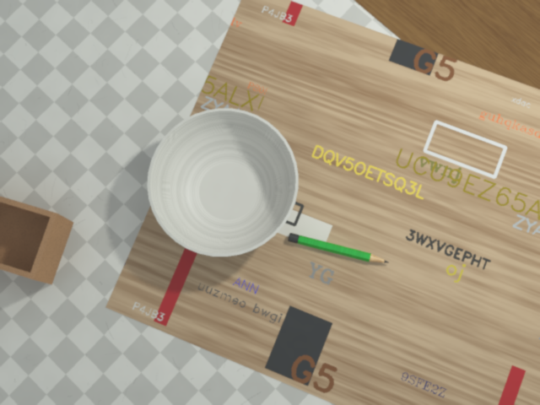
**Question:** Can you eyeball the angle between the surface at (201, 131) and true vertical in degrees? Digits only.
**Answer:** 30

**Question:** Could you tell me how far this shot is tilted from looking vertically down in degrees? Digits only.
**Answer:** 11

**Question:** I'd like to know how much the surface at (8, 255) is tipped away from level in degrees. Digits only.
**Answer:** 0

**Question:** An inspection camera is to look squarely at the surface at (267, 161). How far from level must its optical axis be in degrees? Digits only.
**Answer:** 46

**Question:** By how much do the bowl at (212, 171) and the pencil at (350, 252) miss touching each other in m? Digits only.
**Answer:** 0.026

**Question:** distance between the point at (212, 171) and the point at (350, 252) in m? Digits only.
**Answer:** 0.187

